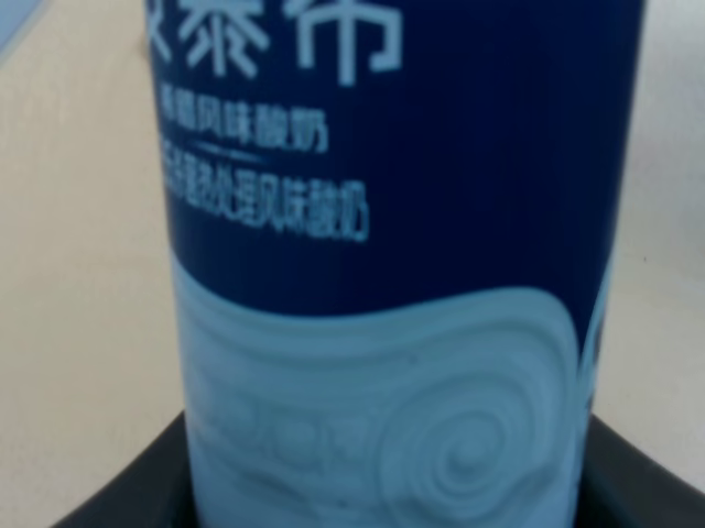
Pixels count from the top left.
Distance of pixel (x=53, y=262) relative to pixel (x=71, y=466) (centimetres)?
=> 12.8 cm.
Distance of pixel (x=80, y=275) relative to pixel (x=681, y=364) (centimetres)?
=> 34.1 cm.
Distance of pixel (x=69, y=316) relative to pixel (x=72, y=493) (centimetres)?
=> 10.2 cm.
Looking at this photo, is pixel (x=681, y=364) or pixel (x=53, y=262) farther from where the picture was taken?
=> Pixel (x=53, y=262).
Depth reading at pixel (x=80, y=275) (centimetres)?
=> 41.2 cm.
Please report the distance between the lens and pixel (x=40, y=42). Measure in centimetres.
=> 50.0 cm.
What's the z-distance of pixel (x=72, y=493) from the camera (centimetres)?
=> 35.6 cm.
